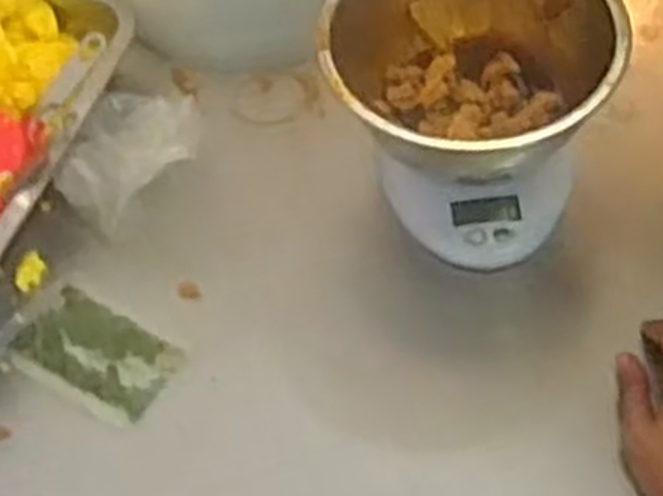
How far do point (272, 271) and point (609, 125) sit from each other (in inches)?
9.20

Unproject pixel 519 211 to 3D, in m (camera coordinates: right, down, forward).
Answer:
(0.111, -0.022, 0.646)

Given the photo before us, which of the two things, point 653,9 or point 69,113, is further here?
point 653,9

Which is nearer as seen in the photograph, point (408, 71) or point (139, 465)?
point (139, 465)

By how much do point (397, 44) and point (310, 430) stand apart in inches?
9.34

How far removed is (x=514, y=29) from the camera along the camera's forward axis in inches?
26.40

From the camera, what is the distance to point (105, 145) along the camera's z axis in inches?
25.79

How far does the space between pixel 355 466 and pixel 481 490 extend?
0.219 ft

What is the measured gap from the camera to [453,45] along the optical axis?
0.676 metres

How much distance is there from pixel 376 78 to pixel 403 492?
0.801 ft

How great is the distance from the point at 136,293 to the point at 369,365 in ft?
0.465

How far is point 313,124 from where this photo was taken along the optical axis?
2.326 ft

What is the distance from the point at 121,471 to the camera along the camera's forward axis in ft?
1.960

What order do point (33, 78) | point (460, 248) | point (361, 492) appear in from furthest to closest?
point (33, 78)
point (460, 248)
point (361, 492)

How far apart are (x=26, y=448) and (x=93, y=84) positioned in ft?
0.729

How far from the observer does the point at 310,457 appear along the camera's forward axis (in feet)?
1.942

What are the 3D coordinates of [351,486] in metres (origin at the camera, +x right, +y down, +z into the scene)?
(0.011, 0.122, 0.580)

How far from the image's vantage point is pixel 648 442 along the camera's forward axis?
54.5 cm

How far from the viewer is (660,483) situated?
0.536m

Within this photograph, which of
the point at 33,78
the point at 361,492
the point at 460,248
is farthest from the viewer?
the point at 33,78

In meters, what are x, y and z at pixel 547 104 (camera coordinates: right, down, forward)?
(0.127, -0.084, 0.637)

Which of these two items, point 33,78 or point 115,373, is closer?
point 115,373

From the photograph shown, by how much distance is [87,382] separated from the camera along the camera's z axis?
0.626 m
